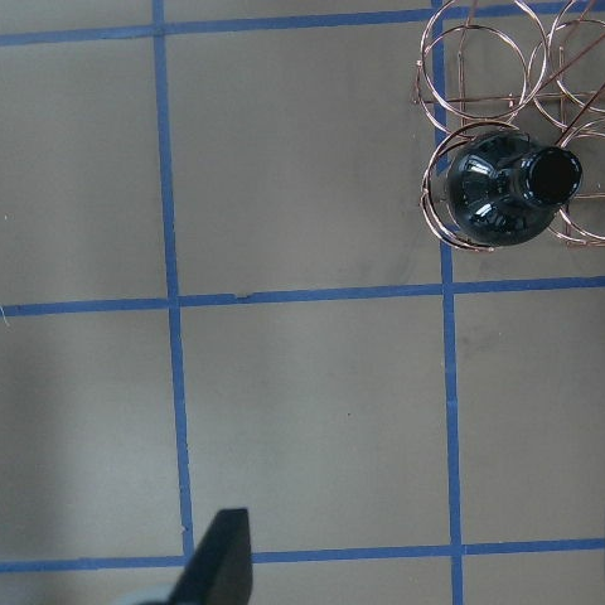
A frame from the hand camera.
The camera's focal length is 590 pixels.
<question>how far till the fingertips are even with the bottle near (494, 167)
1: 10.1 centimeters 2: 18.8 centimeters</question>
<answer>2: 18.8 centimeters</answer>
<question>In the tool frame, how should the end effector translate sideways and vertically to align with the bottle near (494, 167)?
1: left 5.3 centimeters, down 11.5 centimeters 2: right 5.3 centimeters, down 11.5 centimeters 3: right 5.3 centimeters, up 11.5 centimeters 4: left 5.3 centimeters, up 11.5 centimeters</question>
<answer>3: right 5.3 centimeters, up 11.5 centimeters</answer>
